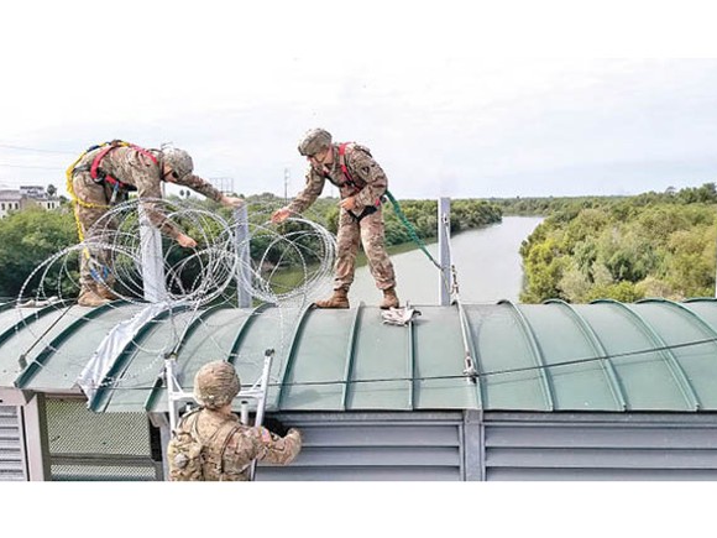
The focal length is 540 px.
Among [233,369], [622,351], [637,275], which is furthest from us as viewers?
[637,275]

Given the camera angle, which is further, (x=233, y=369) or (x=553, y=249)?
(x=553, y=249)

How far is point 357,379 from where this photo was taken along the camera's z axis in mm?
4688

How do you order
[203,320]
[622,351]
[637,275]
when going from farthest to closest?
[637,275], [203,320], [622,351]

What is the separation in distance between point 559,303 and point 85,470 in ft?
17.5

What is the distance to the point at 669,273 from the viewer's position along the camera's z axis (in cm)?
2670

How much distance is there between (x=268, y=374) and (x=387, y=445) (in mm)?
1159

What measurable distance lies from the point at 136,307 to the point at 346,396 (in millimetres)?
3385

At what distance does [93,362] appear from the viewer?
5034mm

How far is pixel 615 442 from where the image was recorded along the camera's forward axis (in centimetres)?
436

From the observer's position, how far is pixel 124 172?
6.32 m

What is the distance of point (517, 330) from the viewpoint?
209 inches

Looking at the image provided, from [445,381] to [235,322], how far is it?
249 centimetres

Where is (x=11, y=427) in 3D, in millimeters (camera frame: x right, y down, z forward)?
(-3316, 1513, 5106)

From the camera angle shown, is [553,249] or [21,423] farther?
[553,249]

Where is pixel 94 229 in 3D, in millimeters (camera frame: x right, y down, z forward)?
(-3172, -476, 6419)

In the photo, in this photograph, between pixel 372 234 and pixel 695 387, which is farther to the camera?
pixel 372 234

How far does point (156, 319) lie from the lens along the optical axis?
19.8ft

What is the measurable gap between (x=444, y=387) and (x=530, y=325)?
1.37m

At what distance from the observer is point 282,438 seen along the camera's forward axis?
4303 mm

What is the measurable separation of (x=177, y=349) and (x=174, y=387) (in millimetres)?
714

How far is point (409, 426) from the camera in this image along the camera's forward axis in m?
4.46

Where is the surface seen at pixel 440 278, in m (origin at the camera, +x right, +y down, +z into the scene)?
(1.10, 0.13, 7.16)
